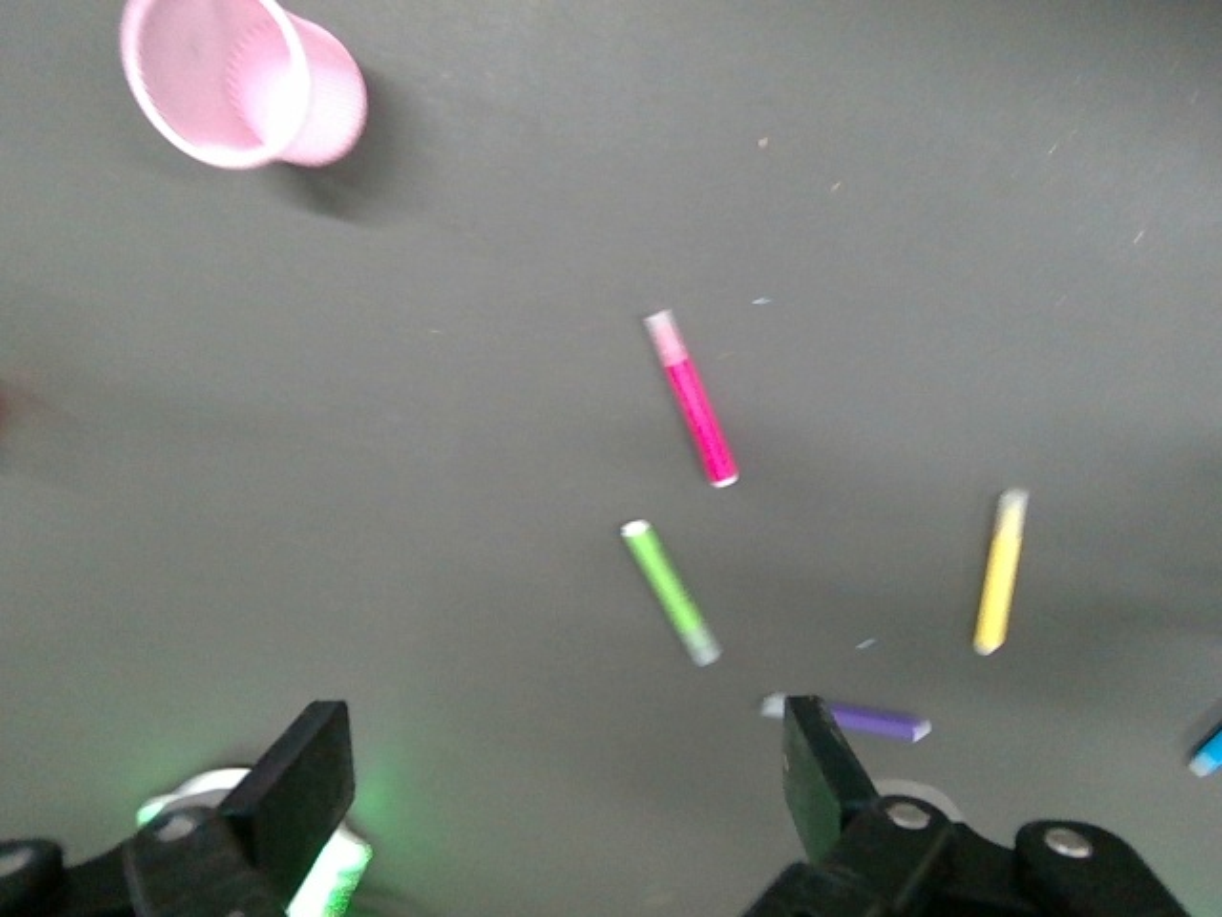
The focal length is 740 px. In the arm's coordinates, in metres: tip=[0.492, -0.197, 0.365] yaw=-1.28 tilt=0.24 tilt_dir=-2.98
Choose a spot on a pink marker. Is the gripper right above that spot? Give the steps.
Pink marker: pixel (680, 371)
Spot straight below the gripper: (616, 387)
Gap right in the picture ~ 0.045 m
Gap up in the picture ~ 0.013 m
Picture right, in the arm's axes = (cos(yaw), sin(yaw)) = (cos(-1.28), sin(-1.28)) = (0.287, -0.958)
Picture up, in the arm's axes = (-sin(yaw), cos(yaw)) = (0.958, 0.287)
Move = gap right * picture right + gap up * picture up = 0.045 * (0.287, -0.958) + 0.013 * (0.958, 0.287) = (0.025, -0.039) m
Target = tip + move = (0.492, -0.197) + (0.025, -0.039) = (0.517, -0.236) m
Distance to move = sqrt(0.025**2 + (-0.039)**2) = 0.046 m
Lined up (within 0.02 m)? 0.046 >= 0.02, so no
